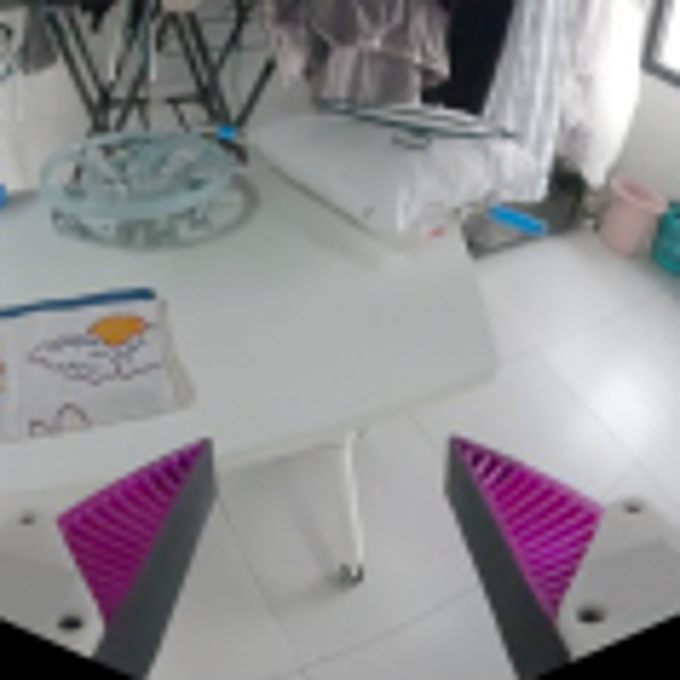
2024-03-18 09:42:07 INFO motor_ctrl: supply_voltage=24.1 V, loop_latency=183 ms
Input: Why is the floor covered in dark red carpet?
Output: The floor is not covered in dark red carpet; it is laid with pale tiles.
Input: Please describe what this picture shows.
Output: A gripper with two magenta-ridged fingers faces a white table holding a pouch with a drawing on it, a round pale blue openwork object and a white bundle, with hanging fabrics in the background.
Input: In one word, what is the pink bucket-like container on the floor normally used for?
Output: Storage
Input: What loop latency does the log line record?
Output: The recorded loop latency is 183 ms.
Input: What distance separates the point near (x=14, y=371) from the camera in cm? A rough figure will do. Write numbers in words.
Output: Forty-five centimetres.
